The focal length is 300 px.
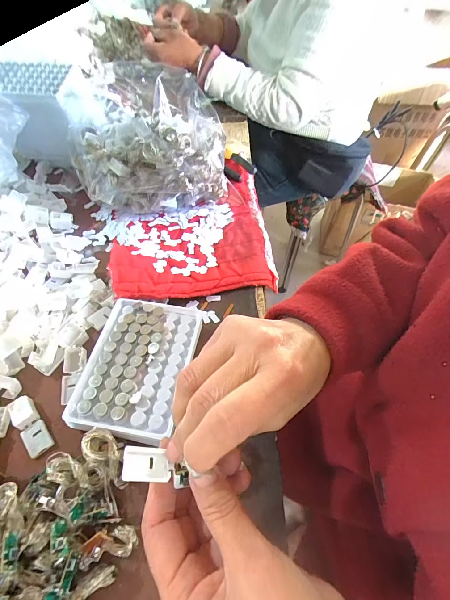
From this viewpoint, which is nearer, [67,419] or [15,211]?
[67,419]

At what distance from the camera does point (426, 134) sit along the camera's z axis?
167.0cm

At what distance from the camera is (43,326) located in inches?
12.22

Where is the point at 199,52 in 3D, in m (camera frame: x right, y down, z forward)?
(-0.053, -0.518, 0.631)

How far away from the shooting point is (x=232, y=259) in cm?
39.7

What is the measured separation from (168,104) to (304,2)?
0.361 metres

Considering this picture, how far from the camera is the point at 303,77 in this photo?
588 mm

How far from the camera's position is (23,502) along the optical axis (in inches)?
9.06

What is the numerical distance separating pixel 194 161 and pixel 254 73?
375mm

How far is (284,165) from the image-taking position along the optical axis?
78.9cm

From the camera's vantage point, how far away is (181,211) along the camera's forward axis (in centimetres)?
44.7

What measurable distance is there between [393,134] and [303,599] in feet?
6.667

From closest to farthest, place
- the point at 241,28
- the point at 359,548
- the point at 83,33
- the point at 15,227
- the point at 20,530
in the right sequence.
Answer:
the point at 20,530 → the point at 359,548 → the point at 15,227 → the point at 83,33 → the point at 241,28

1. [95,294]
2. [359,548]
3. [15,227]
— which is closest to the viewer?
[359,548]

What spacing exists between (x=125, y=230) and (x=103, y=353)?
19.9 cm

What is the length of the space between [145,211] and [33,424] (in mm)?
292

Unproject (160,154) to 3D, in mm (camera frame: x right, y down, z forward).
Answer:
(-81, -182, 378)

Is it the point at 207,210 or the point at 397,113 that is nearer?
the point at 207,210

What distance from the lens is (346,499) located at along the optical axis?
28.8 centimetres

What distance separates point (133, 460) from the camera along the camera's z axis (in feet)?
0.586

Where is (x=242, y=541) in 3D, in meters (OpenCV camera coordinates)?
(0.009, 0.119, 0.149)

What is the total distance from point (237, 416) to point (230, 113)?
2.267 ft
